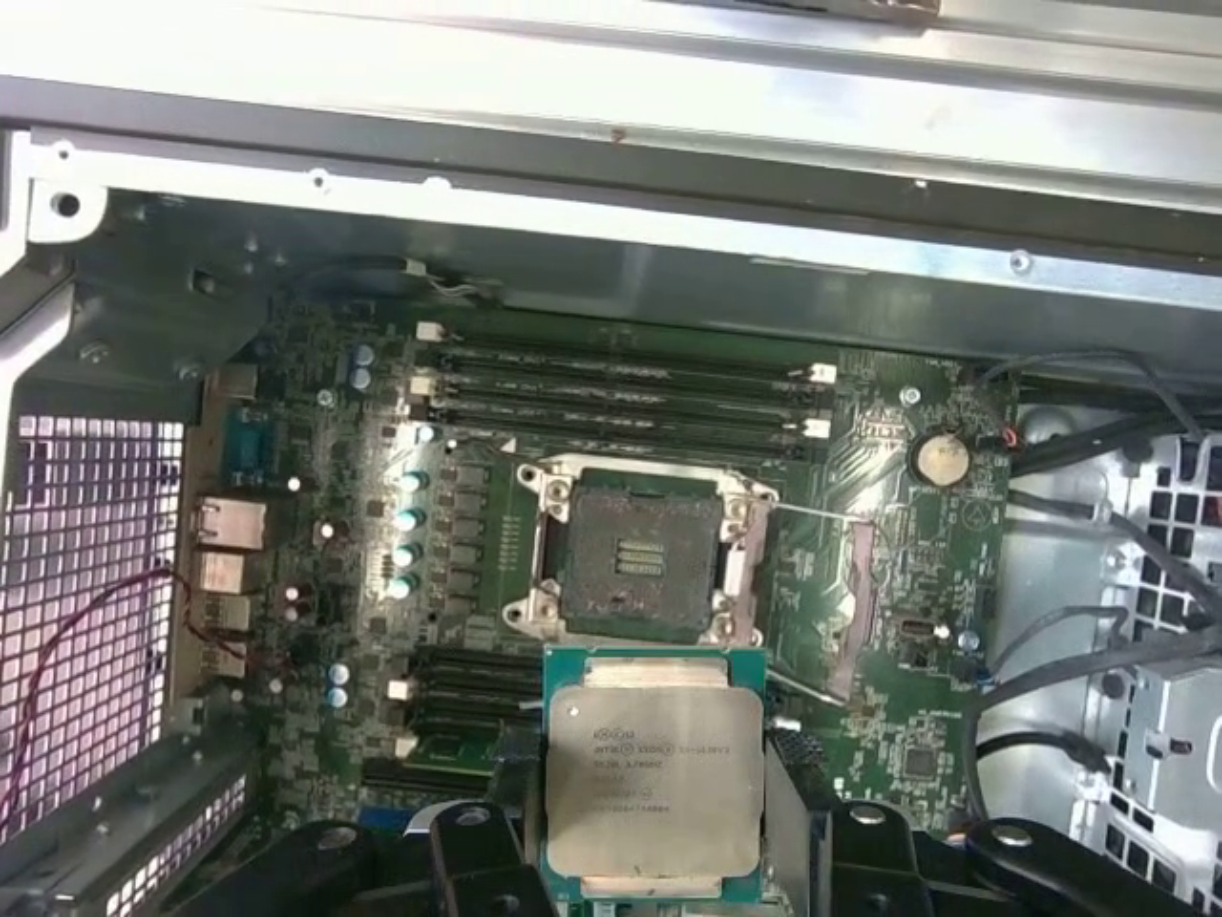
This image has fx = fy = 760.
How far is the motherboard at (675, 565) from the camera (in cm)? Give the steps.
Actual span ~ 30.4 cm
Edges: (203, 561), (995, 568)
Span in the image = sqrt((995 - 203)**2 + (568 - 561)**2) = 792 px
Distance from the camera = focal length * actual span / span in the image = 760 * 30.4 / 792 = 29.2 cm
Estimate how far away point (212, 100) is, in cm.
14.5
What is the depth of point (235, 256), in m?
0.22
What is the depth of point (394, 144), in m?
0.15
